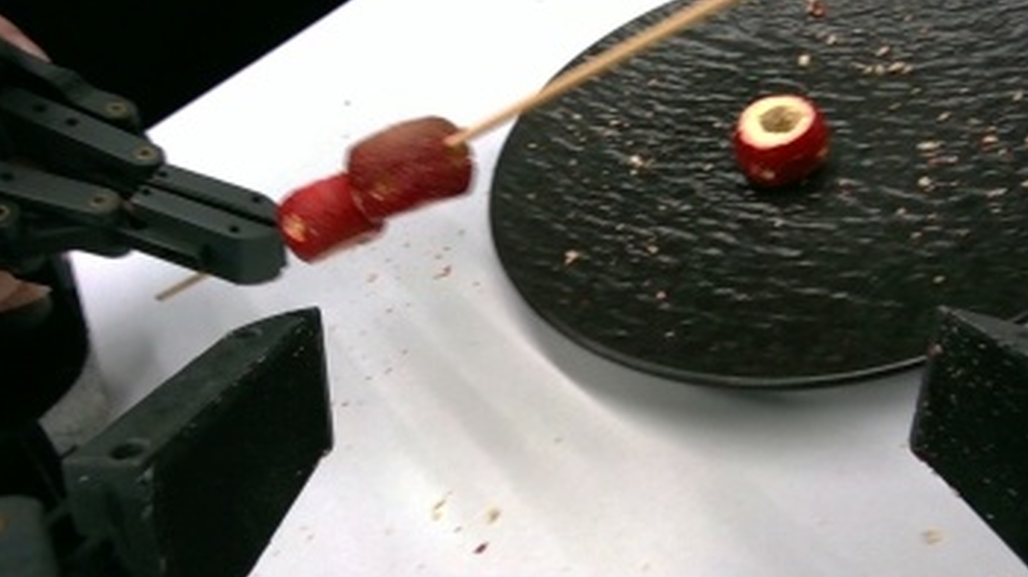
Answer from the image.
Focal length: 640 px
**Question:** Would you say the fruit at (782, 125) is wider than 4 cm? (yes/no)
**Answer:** no

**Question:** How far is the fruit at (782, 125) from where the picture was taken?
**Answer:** That's 21.8 cm.

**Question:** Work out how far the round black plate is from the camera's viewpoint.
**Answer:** Estimated at 19.7 cm.

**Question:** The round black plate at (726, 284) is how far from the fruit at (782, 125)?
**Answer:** Looks like 6.3 cm.

